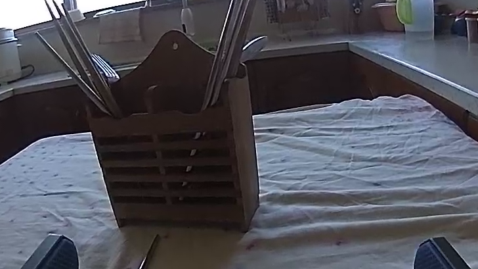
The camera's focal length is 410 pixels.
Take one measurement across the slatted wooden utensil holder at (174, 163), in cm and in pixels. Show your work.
Real size: about 19.1 cm
Edge pixels: (162, 35), (180, 224)
Size in pixels = sqrt((180 - 162)^2 + (224 - 35)^2) = 190 px
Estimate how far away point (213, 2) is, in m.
1.962
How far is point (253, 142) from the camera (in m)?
0.392
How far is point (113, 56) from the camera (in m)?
2.045
